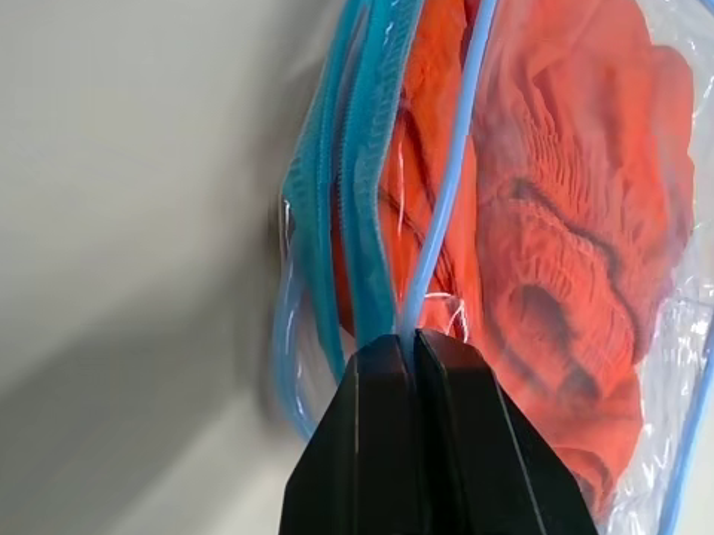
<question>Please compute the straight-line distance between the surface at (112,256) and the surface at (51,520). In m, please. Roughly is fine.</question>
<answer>0.05 m</answer>
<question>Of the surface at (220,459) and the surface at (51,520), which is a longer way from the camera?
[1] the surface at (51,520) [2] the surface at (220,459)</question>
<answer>2</answer>
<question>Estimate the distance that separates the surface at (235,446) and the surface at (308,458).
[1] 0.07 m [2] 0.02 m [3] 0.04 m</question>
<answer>1</answer>
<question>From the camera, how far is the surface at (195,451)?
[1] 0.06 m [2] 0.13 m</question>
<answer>2</answer>
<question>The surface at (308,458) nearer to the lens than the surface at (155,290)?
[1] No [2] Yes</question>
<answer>2</answer>
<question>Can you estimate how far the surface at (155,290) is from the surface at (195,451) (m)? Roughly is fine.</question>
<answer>0.04 m</answer>
